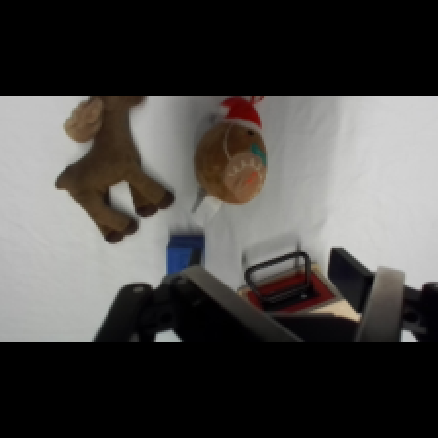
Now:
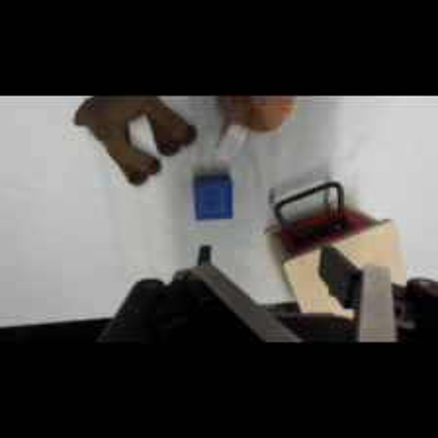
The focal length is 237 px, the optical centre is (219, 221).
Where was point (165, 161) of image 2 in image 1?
[142, 221]
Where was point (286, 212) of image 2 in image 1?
[258, 272]
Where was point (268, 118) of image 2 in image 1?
[239, 196]
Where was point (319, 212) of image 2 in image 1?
[289, 274]
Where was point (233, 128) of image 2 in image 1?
[208, 198]
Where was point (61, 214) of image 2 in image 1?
[34, 264]
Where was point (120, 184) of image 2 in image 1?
[96, 241]
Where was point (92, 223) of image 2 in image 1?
[65, 275]
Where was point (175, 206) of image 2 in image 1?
[149, 262]
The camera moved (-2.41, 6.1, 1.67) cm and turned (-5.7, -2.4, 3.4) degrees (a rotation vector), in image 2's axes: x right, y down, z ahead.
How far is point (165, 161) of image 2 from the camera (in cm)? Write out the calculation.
In image 1: (142, 221)
Lens distortion: small
Without the rotation = (142, 221) rotated by (5.7, 2.4, -3.4) degrees = (152, 202)
Disparity in y = 202 - 161 = 41 px
Pixels from centre = 202 - 221 = -19 px
Depth = (focal length · move down - pixels from centre · move ahead) / disparity = (237 · 6.1 - (-19) · 1.67) / 41 = (1445.7 - (-31.73)) / 41 = 1477.43 / 41 = 36.0 cm
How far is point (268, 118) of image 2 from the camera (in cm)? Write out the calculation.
In image 1: (239, 196)
Lens distortion: small
Without the rotation = (239, 196) rotated by (5.7, 2.4, -3.4) degrees = (247, 170)
Disparity in y = 170 - 118 = 52 px
Pixels from centre = 170 - 221 = -51 px
Depth = (focal length · move down - pixels from centre · move ahead) / disparity = (237 · 6.1 - (-51) · 1.67) / 52 = (1445.7 - (-85.17)) / 52 = 1530.87 / 52 = 29.4 cm
